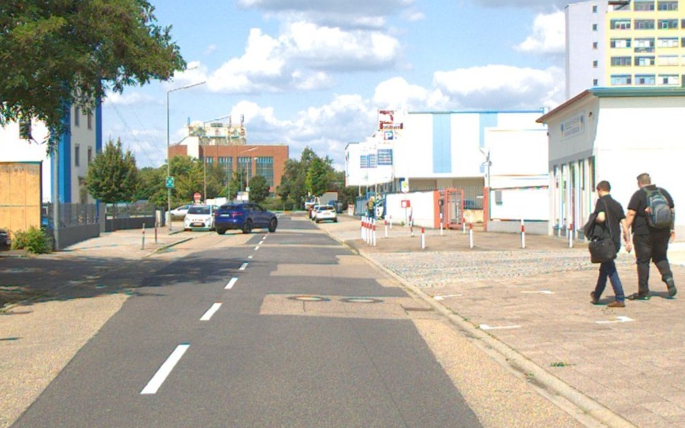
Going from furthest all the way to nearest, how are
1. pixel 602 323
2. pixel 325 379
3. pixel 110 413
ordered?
pixel 602 323 > pixel 325 379 > pixel 110 413

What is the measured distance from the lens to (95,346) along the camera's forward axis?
12.7 meters

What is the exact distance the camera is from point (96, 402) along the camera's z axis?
8.87 meters

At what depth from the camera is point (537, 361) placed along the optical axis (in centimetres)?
1176

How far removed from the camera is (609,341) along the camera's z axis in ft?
42.2

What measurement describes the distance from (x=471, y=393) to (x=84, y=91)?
16.7 m

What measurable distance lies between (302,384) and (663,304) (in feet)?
27.9

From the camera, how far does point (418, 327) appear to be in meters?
15.1

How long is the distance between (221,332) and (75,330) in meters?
2.14

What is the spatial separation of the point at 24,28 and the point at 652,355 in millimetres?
11939

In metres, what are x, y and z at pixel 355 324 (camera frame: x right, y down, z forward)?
(0.18, 1.46, 15.59)

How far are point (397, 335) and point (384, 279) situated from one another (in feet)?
36.3

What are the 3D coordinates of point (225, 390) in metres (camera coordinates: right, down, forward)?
(-0.99, 1.42, 9.48)

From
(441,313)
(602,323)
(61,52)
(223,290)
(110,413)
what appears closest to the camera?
(110,413)

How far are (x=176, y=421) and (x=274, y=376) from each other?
235 cm

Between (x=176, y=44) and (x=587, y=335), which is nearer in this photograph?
(x=587, y=335)

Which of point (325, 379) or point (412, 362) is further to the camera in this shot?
point (412, 362)

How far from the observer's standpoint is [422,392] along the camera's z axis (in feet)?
31.1

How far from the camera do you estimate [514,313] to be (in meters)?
16.6

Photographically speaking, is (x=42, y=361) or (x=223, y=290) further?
(x=223, y=290)

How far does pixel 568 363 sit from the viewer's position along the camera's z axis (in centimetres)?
1149

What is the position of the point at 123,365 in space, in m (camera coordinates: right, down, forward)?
(-2.17, 1.43, 11.11)

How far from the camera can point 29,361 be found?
11.5 meters
